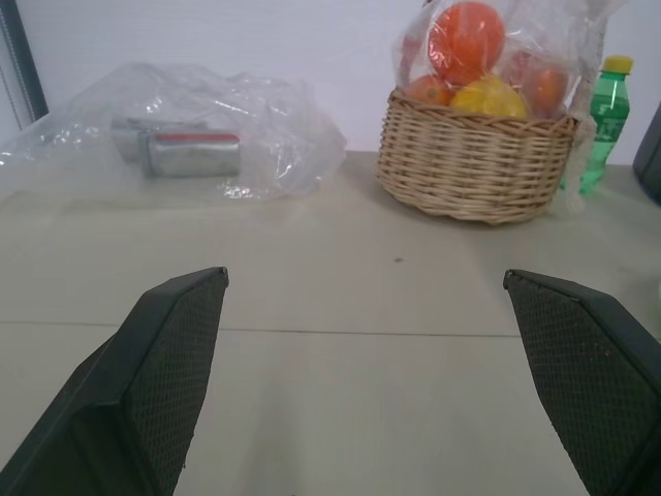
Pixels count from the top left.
I need to know which of the point at (214, 331) and the point at (234, 230) is farther from the camera.
The point at (234, 230).
Kindly provide the distance between the point at (41, 39) and the point at (376, 328).
36.0 inches.
Please tell me the depth of the point at (376, 328) as seen from the camera.
10.9 inches.
distance from camera to the point at (165, 194)?
17.5 inches.
